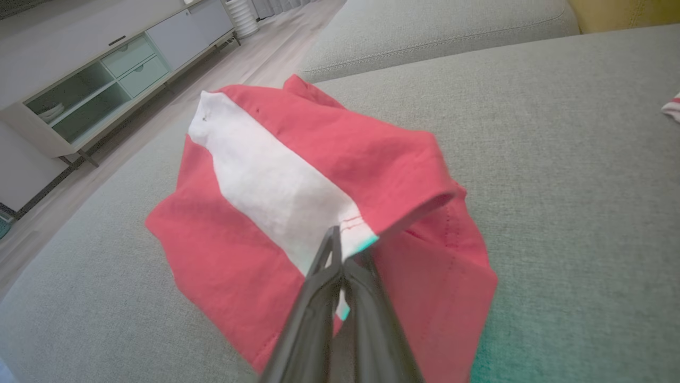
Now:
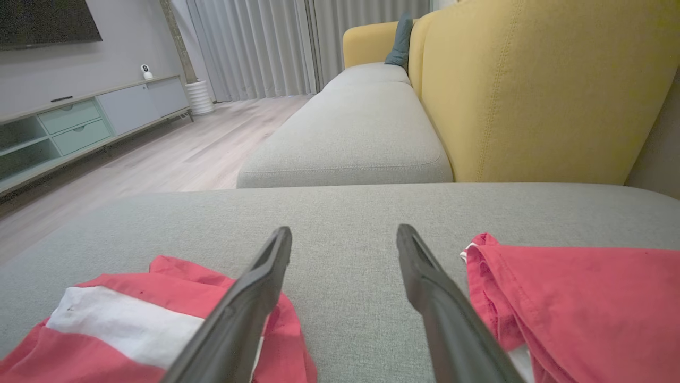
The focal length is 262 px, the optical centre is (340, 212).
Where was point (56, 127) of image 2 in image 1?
[120, 70]
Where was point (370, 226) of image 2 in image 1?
[493, 89]
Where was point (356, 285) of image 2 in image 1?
[492, 162]
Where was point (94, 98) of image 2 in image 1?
[144, 33]
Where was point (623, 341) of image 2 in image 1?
out of view
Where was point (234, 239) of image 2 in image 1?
hidden
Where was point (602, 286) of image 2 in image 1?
out of view
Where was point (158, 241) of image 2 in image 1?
hidden
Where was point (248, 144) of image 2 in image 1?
[299, 58]
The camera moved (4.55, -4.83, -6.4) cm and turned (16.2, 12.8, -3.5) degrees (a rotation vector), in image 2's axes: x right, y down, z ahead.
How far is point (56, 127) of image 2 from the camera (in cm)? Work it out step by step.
Match in image 1: (120, 70)
Lens distortion: too large to triangulate
Estimated depth ~ 166.4 cm
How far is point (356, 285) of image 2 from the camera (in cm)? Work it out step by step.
Match in image 1: (492, 162)
Lens distortion: small
Without the rotation = (492, 162) rotated by (-16.2, -12.8, 3.5) degrees = (421, 245)
Parallax in x = 421 - 356 = 65 px
Pixels from centre = 421 - 340 = 81 px
Depth = (focal length * move right - pixels from centre * move ahead) / parallax = (262 * 4.55 - 81 * (-6.4)) / 65 = (1192.1 - (-518.4)) / 65 = 1710.5 / 65 = 26.3 cm
